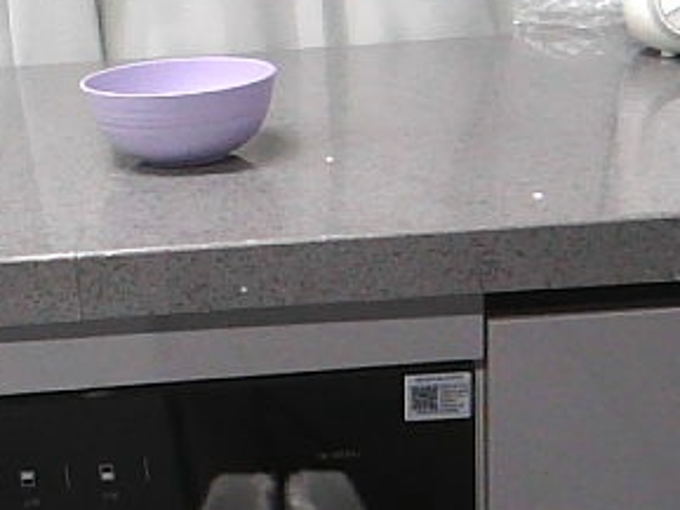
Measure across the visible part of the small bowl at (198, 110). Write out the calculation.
Real size ≈ 11.3 cm
Edge pixels: (94, 117), (266, 106)
Size in the image = √((266 − 94)² + (117 − 106)²) = 172 px
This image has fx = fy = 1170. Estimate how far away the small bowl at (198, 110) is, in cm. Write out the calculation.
Distance = focal length × real size / size in the image = 1170 × 11.3 / 172 = 76.9 cm
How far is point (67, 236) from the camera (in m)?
0.663
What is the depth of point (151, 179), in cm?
76.0
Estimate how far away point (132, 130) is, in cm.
75.7
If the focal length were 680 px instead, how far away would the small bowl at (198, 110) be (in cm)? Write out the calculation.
Distance = focal length × real size / size in the image = 680 × 11.3 / 172 = 44.7 cm
